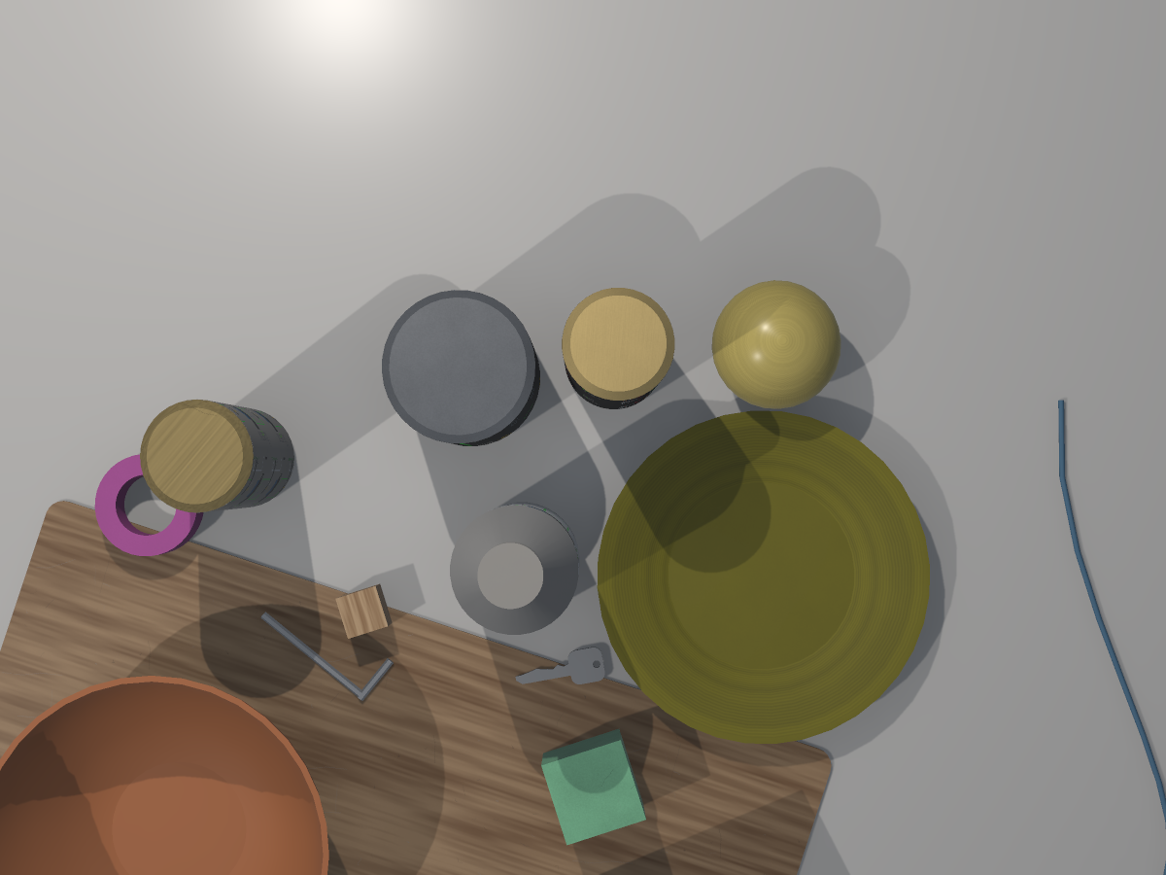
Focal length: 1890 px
As the crow flies, the surface at (434, 83) to the block near (593, 787) is 38 cm.
The block near (593, 787) appears at a camera distance of 97 cm.
The distance between the camera and the surface at (998, 122) comes out to 102 cm.
The distance between the camera and the ball near (776, 344) comes out to 95 cm.
Measured from the camera, the plate near (763, 577) is 101 cm away.
The segment joining the surface at (241, 391) and the plate near (763, 577) has a length of 30 cm.
The image puts the hex key near (325, 664) at a depth of 101 cm.
The distance separating the hex key near (325, 664) and the ball near (776, 344) is roughly 29 cm.
